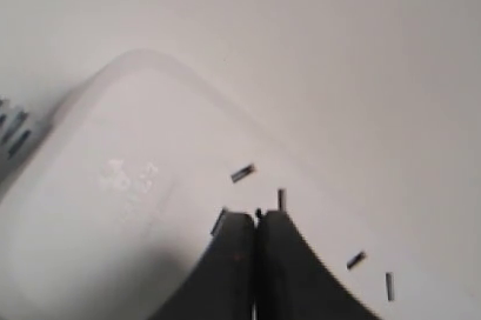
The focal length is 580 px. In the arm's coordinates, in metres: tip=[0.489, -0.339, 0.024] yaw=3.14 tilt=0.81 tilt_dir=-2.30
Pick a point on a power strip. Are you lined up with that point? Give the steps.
Power strip: at (88, 233)
Where the gripper would land if it went straight down: (159, 271)
Offset right in the picture ≈ -0.029 m
Offset up in the picture ≈ 0.009 m
Picture right, in the arm's axes = (cos(yaw), sin(yaw)) = (cos(3.14), sin(3.14)) = (-1.000, 0.002)
Picture up, in the arm's axes = (-sin(yaw), cos(yaw)) = (-0.002, -1.000)
Move = offset right × picture right + offset up × picture up = -0.029 × (-1.000, 0.002) + 0.009 × (-0.002, -1.000) = (0.029, -0.009) m
Target = tip + move = (0.489, -0.339) + (0.029, -0.009) = (0.518, -0.348) m
Length of the move = √(0.029² + (-0.009)²) = 0.030 m
Lined up (within 0.02 m)? 0.030 ≥ 0.02, so no
